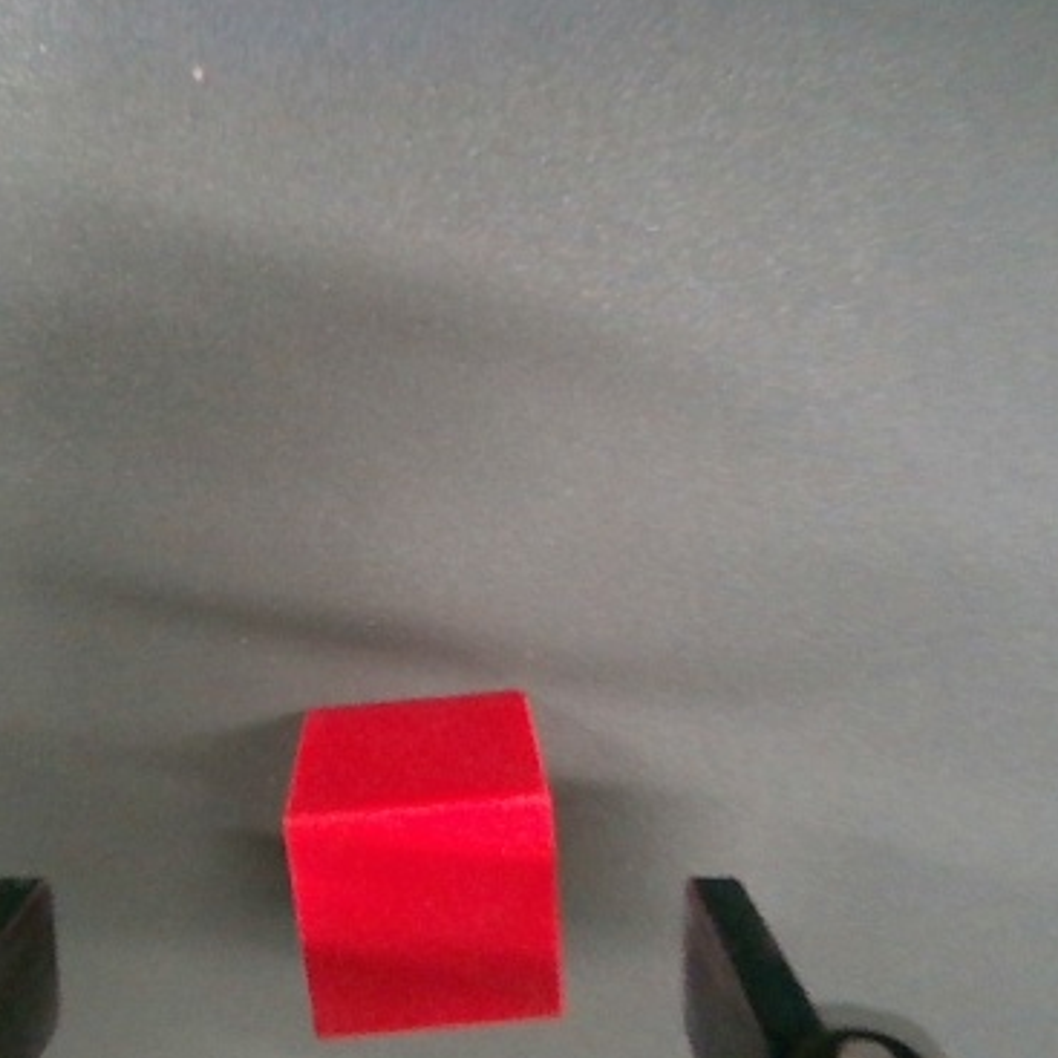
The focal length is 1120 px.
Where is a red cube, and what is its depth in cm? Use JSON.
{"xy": [422, 805], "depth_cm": 14.5}
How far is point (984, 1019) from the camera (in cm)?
19.5
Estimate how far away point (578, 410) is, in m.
0.170
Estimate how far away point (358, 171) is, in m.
0.162
